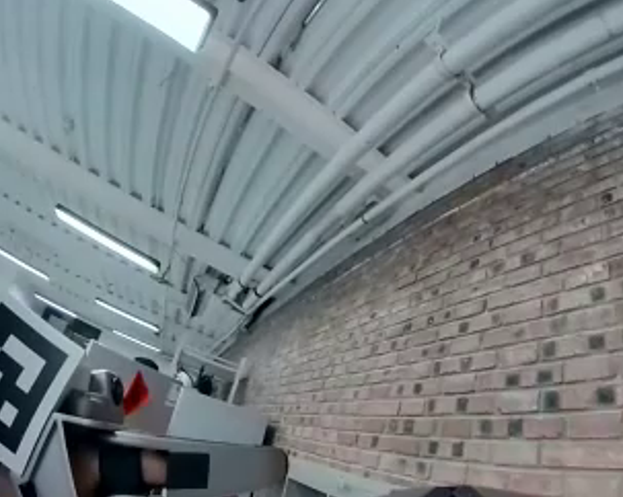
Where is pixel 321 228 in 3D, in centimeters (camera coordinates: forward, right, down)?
(173.6, 5.2, -10.3)

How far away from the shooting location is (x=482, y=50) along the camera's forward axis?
82.7cm

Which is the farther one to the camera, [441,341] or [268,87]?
[268,87]

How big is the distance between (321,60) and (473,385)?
60.13 inches

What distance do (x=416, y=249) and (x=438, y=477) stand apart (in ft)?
2.997

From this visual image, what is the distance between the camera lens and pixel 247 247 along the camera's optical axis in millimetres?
2944

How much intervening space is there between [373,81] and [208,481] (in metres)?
1.624

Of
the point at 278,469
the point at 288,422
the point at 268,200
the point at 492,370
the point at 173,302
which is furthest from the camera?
the point at 173,302

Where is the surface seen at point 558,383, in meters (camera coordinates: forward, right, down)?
(0.436, 0.471, 0.254)

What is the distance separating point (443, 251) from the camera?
108.9cm

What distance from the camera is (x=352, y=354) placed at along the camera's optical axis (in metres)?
1.272

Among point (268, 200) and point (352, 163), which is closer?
point (352, 163)

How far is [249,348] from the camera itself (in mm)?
3222

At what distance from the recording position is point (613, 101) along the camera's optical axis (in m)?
0.726

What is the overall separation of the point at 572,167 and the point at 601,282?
465 millimetres

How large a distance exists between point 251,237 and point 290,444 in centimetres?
176.8

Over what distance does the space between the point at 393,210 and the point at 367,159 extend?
0.269 m

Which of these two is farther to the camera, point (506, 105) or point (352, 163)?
point (352, 163)

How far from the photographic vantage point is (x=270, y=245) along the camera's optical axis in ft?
6.781

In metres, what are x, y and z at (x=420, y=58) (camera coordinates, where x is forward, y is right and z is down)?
(1.292, 0.394, -0.856)

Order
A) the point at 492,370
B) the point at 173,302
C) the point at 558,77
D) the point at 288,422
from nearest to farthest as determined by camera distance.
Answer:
the point at 492,370, the point at 558,77, the point at 288,422, the point at 173,302

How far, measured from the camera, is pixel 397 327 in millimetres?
1077

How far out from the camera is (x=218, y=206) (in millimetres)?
2656
